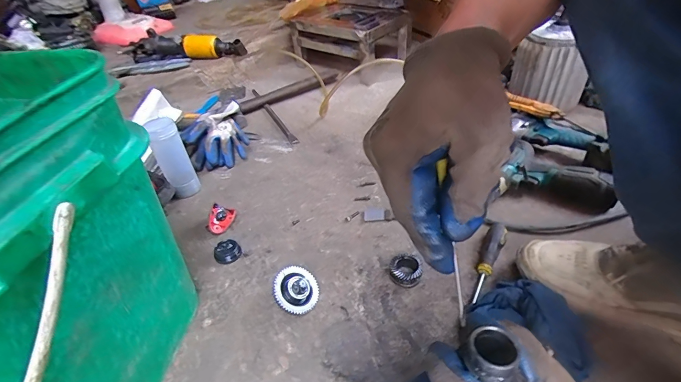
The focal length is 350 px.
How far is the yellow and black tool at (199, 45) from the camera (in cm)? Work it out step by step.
Edge pixels: (142, 46), (244, 46)
True size across the line of sight ≈ 35.4 cm
Size in the image = 244 - 142 = 102 px
Distance from the camera = focal length · true size / size in the image = 350 · 35.4 / 102 = 121.5 cm
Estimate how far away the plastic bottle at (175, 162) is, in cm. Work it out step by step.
Edge pixels: (155, 118), (189, 197)
True size across the line of sight ≈ 16.4 cm
Size in the image = √((189 - 155)² + (197 - 118)²) = 86 px
Distance from the camera = focal length · true size / size in the image = 350 · 16.4 / 86 = 66.7 cm
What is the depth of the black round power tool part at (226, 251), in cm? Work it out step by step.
Edge pixels: (213, 251), (242, 251)
True size across the line of sight ≈ 4.8 cm
Size in the image = 242 - 213 = 29 px
Distance from the camera = focal length · true size / size in the image = 350 · 4.8 / 29 = 57.9 cm
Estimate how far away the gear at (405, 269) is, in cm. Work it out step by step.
Edge pixels: (405, 253), (405, 288)
True size across the line of sight ≈ 5.0 cm
Size in the image = 288 - 253 = 35 px
Distance from the camera = focal length · true size / size in the image = 350 · 5.0 / 35 = 50.0 cm
